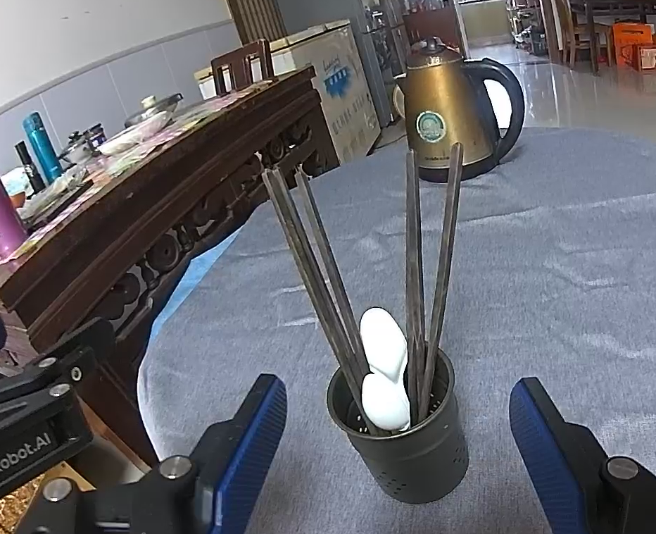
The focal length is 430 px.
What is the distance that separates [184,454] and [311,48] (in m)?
2.016

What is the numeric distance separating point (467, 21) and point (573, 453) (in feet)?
16.807

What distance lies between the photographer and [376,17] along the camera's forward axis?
2964 millimetres

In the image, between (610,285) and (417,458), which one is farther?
(610,285)

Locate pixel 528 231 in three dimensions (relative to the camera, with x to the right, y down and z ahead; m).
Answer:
(0.248, -0.045, 0.494)

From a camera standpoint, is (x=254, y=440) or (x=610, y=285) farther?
(x=610, y=285)

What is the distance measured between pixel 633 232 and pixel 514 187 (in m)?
0.210

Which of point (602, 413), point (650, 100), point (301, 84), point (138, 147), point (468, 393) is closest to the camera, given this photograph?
point (602, 413)

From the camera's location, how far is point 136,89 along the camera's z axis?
173.4 centimetres

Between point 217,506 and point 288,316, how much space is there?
434 millimetres

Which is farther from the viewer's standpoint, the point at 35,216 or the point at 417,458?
the point at 35,216

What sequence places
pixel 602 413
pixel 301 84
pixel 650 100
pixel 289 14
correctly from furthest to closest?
pixel 289 14 → pixel 650 100 → pixel 301 84 → pixel 602 413

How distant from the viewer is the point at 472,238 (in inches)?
20.46

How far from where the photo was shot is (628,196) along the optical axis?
18.87 inches

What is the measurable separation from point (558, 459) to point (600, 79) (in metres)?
3.841

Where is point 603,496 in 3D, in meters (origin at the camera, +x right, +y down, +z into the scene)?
(0.056, 0.049, 0.068)

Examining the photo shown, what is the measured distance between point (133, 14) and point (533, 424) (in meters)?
2.236

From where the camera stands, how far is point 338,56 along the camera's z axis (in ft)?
7.450

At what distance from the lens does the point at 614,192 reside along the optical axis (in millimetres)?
498

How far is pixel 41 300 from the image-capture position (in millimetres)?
459

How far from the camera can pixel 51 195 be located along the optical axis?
66.9cm

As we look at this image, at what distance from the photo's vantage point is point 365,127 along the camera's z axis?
2647 mm

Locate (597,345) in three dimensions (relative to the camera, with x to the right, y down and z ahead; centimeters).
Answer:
(23.5, 7.1, 32.2)
